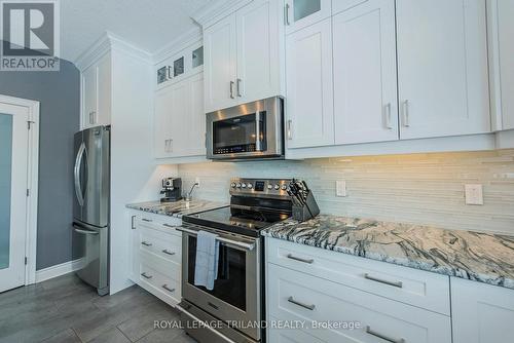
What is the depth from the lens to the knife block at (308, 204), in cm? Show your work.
Opposite edges: (292, 216), (318, 206)
Physical size parallel to the image plane ≈ 20.5 cm
Apparent size = √((318 - 292)² + (216 - 206)²) = 28 px
Focal length ≈ 220 px
Depth = focal length · physical size / apparent size = 220 · 20.5 / 28 = 161.1 cm
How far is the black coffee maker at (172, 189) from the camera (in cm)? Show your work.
Opposite edges: (171, 177), (171, 201)
Physical size parallel to the image plane ≈ 31.1 cm
Apparent size = 201 - 177 = 24 px
Depth = focal length · physical size / apparent size = 220 · 31.1 / 24 = 285.1 cm
